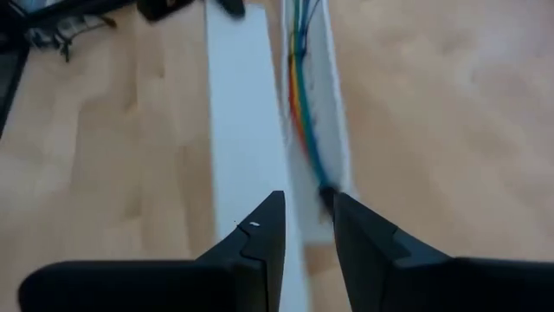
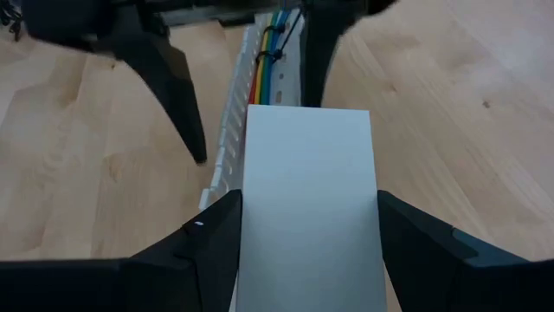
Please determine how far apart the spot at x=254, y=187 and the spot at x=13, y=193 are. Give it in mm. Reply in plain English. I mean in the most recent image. Measured in 3D, the distance from the spot at x=254, y=187 to the spot at x=13, y=193 is 228 millimeters.
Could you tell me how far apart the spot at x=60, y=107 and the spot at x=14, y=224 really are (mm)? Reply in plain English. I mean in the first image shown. Measured in 3D, the distance from the spot at x=60, y=107 to the spot at x=14, y=224 is 171 millimeters.
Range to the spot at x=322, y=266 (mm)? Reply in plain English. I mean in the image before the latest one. The image puts the spot at x=322, y=266 at a depth of 223 millimeters.
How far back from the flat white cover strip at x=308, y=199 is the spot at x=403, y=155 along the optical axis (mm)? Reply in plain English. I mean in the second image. With the flat white cover strip at x=308, y=199 set to zero depth, the spot at x=403, y=155 sits at 84 millimeters.
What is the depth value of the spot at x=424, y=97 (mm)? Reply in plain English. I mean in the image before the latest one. The z-distance from the camera to the spot at x=424, y=97 is 284 millimeters.
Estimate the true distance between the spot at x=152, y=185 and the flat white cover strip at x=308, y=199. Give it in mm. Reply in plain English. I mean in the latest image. A string stretched from the spot at x=152, y=185 to the flat white cover strip at x=308, y=199 would measure 144 millimeters.
